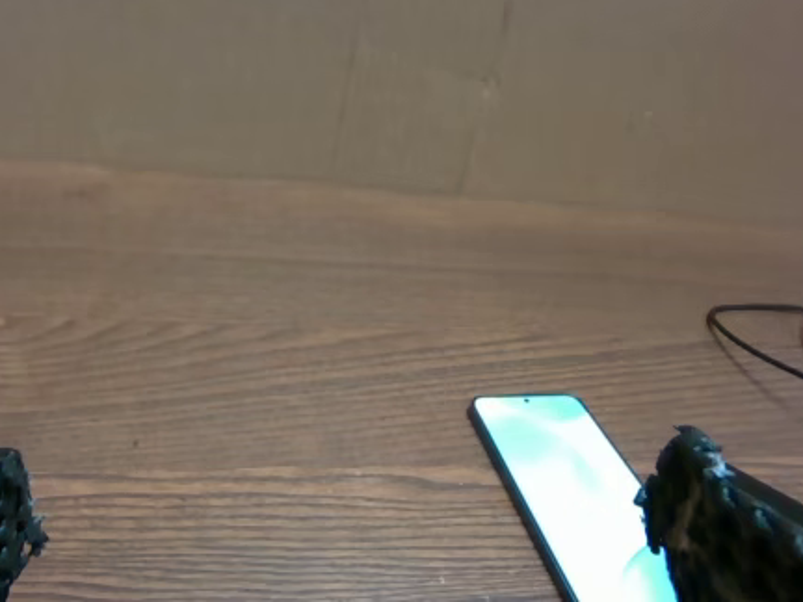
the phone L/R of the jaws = right
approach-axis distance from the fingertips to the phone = 0.17 m
